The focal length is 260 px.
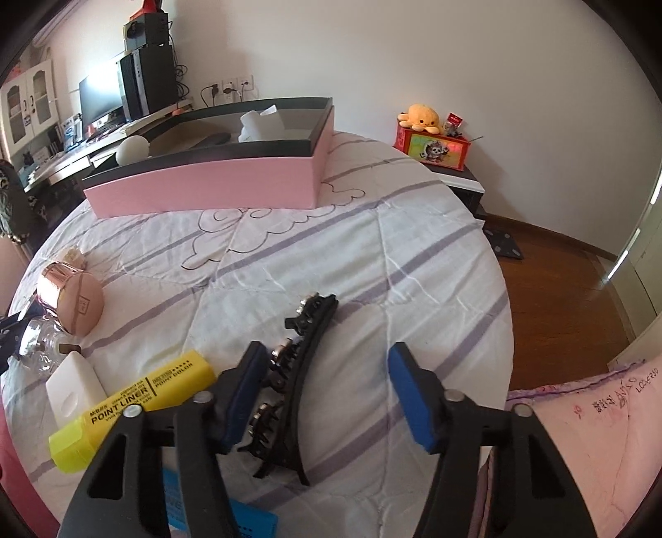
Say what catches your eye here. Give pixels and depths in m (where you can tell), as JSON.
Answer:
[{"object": "black hair clip", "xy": [297, 368], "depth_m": 0.105}, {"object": "blue marker", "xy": [253, 522]}]

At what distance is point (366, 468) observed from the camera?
0.270 feet

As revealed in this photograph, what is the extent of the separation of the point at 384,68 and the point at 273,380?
4.366 feet

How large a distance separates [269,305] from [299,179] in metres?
0.103

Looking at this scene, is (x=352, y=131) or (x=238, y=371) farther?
(x=352, y=131)

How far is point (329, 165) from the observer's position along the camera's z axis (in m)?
0.256

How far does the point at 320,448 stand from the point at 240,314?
0.081 metres

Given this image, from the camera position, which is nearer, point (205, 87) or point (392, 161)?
point (392, 161)

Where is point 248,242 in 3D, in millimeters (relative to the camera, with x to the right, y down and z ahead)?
(-55, -29, 173)

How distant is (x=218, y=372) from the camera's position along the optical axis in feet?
0.363

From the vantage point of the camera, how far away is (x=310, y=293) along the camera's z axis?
0.467 feet

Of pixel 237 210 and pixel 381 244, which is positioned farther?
pixel 237 210

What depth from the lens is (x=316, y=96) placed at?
3.299 ft

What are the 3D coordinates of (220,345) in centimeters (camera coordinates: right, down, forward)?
(-5.4, 3.2, 12.1)

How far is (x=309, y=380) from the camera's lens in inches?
4.31

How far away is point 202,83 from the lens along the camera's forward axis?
0.921 m

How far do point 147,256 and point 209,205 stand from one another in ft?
0.234

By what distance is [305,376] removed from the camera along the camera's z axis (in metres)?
0.106
